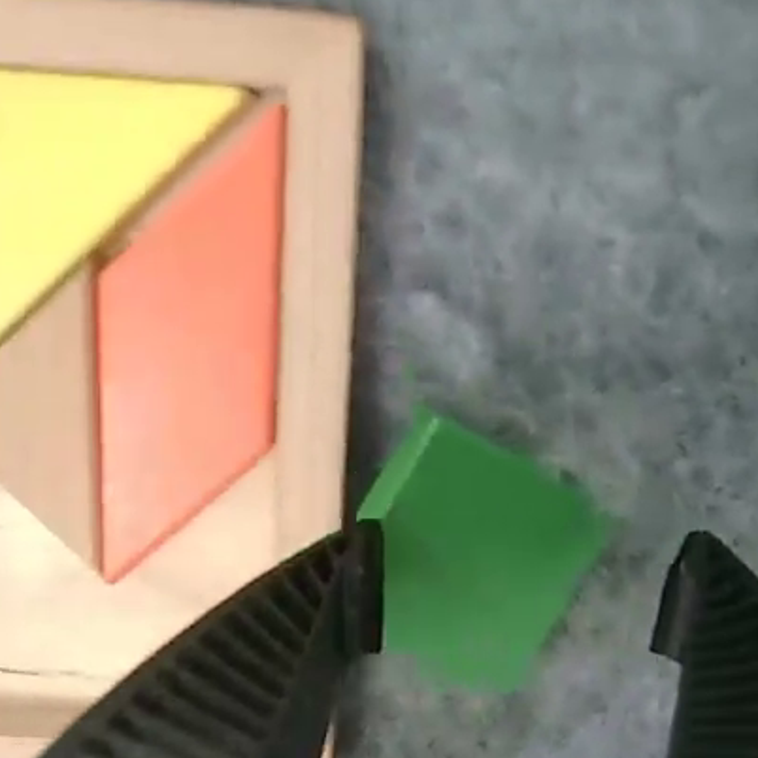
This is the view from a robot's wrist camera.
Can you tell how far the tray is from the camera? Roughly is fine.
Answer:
5 in
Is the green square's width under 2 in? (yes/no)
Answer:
Yes
